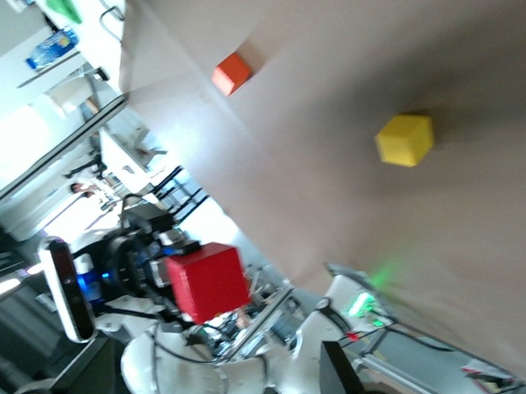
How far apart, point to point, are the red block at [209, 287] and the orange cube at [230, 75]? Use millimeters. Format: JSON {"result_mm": 489}
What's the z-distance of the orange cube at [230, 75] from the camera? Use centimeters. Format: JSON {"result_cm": 67.4}
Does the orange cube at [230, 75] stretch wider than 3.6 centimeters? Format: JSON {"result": true}
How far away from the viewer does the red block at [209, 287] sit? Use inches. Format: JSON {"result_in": 12.7}
